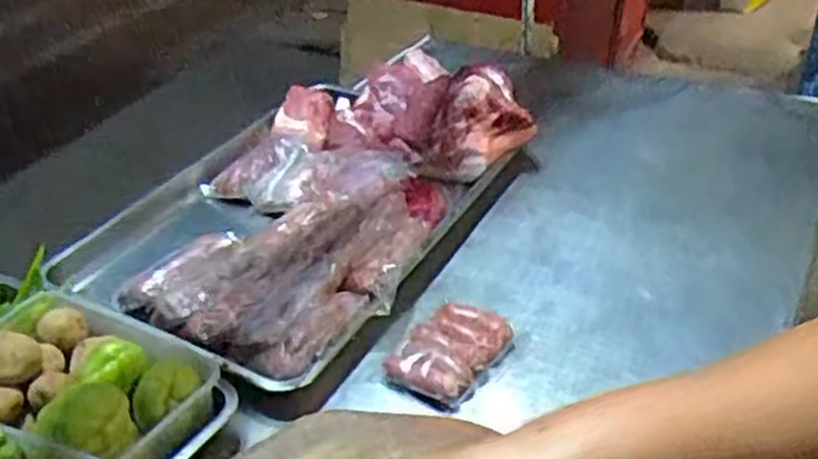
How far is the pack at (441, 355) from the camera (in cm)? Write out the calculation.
Edge pixels: (487, 309), (414, 393)
Real span ≈ 11.8 cm
Apparent span = √((487 - 414)² + (393 - 309)²) = 111 px
Focal length ≈ 820 px
Distance = focal length · real span / apparent span = 820 · 11.8 / 111 = 87.2 cm
